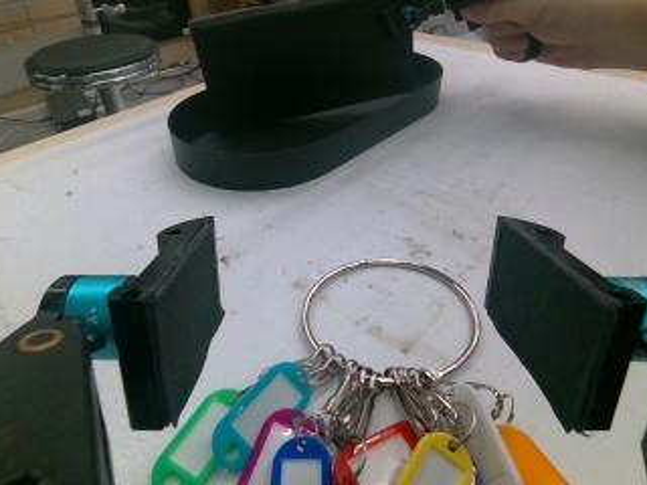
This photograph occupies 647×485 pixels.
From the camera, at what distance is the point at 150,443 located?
0.17 metres

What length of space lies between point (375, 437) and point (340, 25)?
318mm

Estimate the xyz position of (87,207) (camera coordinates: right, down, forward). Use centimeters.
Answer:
(-17.0, -2.6, 31.3)

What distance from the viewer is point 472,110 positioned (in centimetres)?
43.3

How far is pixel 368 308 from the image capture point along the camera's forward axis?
231 mm

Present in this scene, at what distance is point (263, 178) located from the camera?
317 millimetres

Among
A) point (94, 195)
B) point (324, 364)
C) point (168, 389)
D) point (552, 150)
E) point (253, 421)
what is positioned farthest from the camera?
point (552, 150)

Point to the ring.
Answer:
(393,265)

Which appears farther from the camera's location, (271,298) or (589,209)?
(589,209)

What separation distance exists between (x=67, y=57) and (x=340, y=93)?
94.7 centimetres

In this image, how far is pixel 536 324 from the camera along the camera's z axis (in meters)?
0.09

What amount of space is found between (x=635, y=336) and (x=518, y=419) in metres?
0.13

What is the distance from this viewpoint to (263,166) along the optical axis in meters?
0.31

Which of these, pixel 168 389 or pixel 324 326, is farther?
pixel 324 326

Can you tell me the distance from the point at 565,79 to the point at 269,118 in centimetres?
33.9

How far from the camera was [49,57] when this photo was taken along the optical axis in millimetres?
1045

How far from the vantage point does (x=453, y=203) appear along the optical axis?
12.03 inches

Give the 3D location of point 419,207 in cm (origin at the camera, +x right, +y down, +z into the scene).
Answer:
(6.6, -2.4, 30.3)
